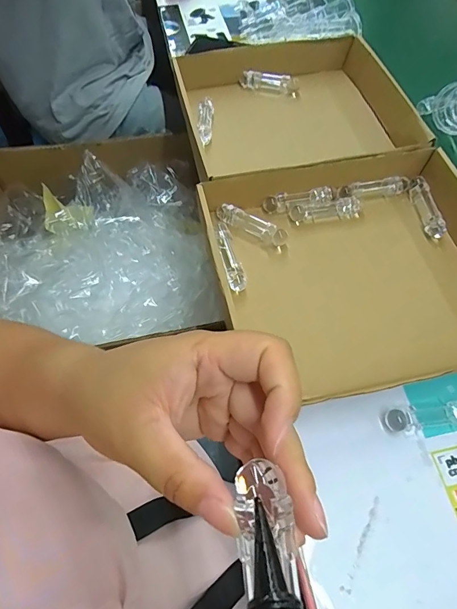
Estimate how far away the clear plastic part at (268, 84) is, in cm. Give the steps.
Edge pixels: (239, 79), (298, 89)
Physical size ≈ 9.7 cm
Size in the image = sqrt((298 - 239)^2 + (89 - 79)^2) = 60 px
Focal length ≈ 390 px
Depth = focal length * physical size / size in the image = 390 * 9.7 / 60 = 63.0 cm
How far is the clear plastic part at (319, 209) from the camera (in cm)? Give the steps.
Edge pixels: (287, 215), (360, 206)
Physical size ≈ 9.4 cm
Size in the image = sqrt((360 - 287)^2 + (215 - 206)^2) = 74 px
Depth = focal length * physical size / size in the image = 390 * 9.4 / 74 = 49.5 cm
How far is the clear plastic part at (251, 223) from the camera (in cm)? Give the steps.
Edge pixels: (216, 209), (285, 242)
Physical size ≈ 9.5 cm
Size in the image = sqrt((285 - 216)^2 + (242 - 209)^2) = 76 px
Depth = focal length * physical size / size in the image = 390 * 9.5 / 76 = 48.8 cm
